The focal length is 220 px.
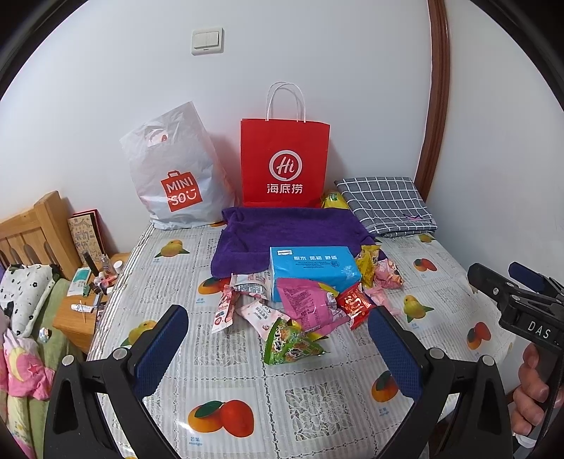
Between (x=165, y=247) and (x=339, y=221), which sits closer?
(x=165, y=247)

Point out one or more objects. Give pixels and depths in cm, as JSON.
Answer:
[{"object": "large pink bag", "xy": [310, 307], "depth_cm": 30.7}, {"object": "table", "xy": [229, 388], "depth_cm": 23.7}, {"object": "folded checked cloth", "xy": [386, 204], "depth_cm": 63.5}, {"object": "red paper bag", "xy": [284, 164], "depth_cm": 52.6}, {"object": "white Miniso bag", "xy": [175, 180], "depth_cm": 46.8}, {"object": "green packet", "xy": [289, 342], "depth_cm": 25.7}]

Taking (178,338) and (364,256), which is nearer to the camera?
(178,338)

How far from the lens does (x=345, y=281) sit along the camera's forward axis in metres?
0.359

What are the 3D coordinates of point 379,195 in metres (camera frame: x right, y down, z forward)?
(0.336, -0.164, 0.651)

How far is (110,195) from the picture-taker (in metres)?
0.579

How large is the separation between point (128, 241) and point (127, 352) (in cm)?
82.1

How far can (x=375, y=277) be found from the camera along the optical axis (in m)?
0.403

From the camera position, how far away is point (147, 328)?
0.976 ft

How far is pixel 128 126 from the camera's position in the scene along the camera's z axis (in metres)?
0.468

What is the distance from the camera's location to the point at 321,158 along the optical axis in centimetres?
52.9

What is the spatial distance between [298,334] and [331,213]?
16.61 inches

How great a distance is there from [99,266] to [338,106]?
3.272ft

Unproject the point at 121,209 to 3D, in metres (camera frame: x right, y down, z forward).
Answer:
(-0.558, -0.129, 0.620)

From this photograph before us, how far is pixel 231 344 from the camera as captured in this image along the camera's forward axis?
29.4 centimetres

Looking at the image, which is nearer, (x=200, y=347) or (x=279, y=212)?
(x=200, y=347)

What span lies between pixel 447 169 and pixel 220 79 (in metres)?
0.819

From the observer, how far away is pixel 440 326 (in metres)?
0.311
